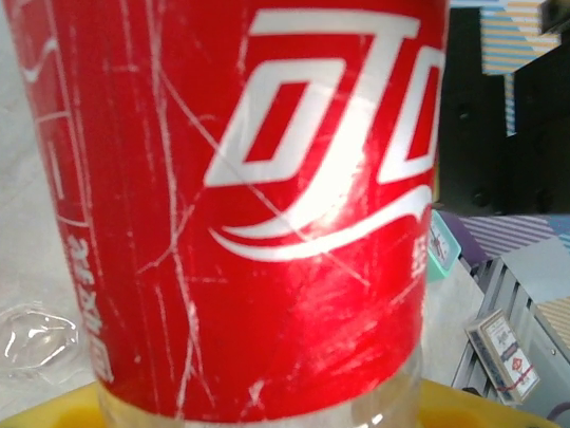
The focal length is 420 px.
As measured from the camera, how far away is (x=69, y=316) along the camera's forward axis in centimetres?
23.8

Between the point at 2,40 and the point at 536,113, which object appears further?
the point at 2,40

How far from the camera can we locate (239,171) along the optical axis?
46 millimetres

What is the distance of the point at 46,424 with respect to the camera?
0.06 meters

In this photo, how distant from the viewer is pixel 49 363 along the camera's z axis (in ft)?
0.73

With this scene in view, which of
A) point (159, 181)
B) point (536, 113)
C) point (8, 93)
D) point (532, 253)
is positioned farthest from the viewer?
point (532, 253)

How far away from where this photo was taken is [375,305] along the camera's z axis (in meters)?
0.05

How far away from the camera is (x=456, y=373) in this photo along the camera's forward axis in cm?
42.5

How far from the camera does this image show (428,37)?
53 mm

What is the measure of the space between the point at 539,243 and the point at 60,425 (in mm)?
592

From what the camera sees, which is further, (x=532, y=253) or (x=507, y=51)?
(x=532, y=253)

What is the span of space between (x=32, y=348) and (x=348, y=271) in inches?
9.28

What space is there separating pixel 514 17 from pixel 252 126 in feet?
1.63

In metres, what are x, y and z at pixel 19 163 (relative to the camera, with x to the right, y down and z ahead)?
(-0.169, -0.032, 0.256)

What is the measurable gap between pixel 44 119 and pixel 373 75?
4.1 cm

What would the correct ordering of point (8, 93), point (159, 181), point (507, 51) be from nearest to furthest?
1. point (159, 181)
2. point (8, 93)
3. point (507, 51)

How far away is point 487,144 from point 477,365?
1.295ft

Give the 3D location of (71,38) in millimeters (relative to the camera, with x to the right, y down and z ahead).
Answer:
(-24, -20, 46)

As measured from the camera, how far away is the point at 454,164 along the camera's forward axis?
0.13 meters

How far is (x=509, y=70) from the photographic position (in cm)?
46.3

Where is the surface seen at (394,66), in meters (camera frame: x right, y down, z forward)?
(0.013, -0.017, 0.050)

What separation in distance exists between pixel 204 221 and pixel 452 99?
0.11m

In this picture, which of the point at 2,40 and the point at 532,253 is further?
the point at 532,253
